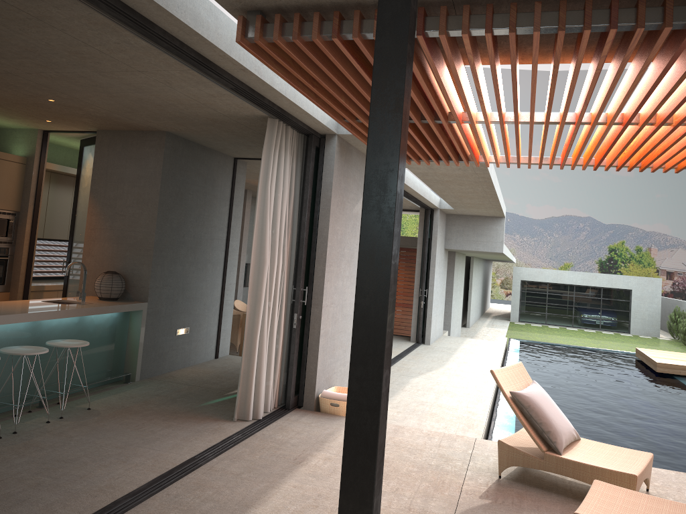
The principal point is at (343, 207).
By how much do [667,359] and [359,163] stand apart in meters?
9.81

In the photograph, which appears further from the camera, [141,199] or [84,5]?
[141,199]

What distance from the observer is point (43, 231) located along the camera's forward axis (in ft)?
27.3

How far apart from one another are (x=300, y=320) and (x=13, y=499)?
3.16 metres

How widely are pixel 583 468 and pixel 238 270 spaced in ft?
32.5

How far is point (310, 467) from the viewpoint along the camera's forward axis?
4.59 metres

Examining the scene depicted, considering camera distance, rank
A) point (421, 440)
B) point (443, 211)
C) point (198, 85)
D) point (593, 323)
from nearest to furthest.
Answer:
point (198, 85)
point (421, 440)
point (443, 211)
point (593, 323)

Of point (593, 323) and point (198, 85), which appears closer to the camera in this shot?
point (198, 85)

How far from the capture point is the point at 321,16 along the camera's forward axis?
3.17m

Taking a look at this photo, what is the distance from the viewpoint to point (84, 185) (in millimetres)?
7962

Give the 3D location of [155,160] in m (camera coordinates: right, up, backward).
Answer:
(-2.26, 0.56, -7.11)

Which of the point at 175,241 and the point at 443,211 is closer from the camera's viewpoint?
the point at 175,241

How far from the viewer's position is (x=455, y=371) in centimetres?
1086

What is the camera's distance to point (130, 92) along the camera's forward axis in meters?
5.37

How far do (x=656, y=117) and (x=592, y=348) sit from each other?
13.3 m

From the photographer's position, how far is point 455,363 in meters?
11.7

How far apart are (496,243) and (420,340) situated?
3316mm

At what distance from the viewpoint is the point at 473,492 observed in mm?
4347

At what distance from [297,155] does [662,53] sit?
12.9ft

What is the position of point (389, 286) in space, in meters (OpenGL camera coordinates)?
(0.16, -0.28, -2.07)

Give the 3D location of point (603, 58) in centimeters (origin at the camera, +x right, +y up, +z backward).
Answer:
(134, 77, -306)

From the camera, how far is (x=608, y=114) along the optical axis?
174 inches

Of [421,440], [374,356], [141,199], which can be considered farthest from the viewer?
[141,199]
